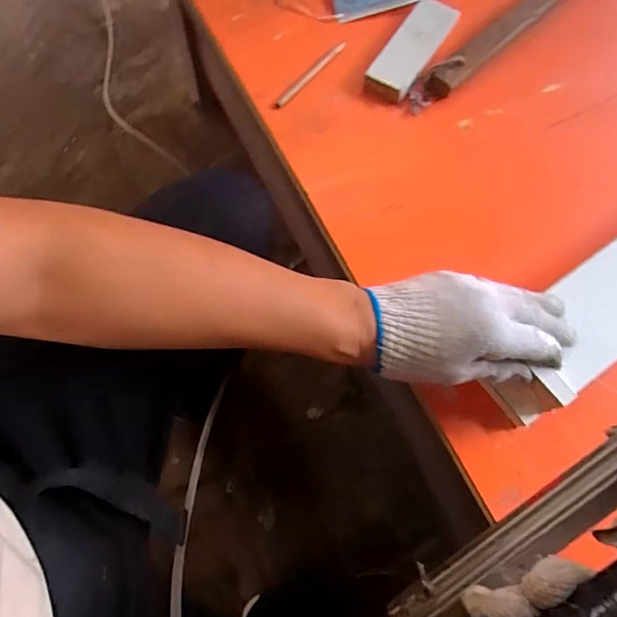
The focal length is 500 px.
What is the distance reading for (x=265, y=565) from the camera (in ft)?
2.70

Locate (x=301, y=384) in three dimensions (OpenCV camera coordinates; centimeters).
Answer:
(-1.4, 13.8, 92.8)

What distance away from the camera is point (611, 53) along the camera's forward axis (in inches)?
23.68

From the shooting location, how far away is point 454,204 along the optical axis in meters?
0.53

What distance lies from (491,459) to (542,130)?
0.35m

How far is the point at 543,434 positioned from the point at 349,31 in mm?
493

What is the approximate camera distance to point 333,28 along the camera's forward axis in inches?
23.69

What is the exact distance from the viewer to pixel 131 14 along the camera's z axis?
1191 millimetres

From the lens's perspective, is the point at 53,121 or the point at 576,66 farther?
the point at 53,121

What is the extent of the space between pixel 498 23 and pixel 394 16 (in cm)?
11.8

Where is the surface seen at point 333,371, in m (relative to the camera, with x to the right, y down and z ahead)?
(0.043, 0.113, 0.929)

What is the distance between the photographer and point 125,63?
1.24m

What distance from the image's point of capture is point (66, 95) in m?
1.16

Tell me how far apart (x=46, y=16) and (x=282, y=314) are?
1.37 m

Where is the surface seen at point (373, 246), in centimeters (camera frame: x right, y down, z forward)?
(6.6, -6.4, 52.2)

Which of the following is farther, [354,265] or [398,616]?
[354,265]

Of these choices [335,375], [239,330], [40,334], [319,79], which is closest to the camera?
[40,334]

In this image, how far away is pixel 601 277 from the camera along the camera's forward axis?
0.47 m

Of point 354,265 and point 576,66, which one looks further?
point 576,66

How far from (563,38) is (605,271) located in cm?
30.5

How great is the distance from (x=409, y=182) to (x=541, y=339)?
0.716 ft

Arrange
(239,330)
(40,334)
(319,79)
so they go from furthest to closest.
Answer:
(319,79) → (239,330) → (40,334)

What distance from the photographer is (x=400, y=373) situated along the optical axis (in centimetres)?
40.2
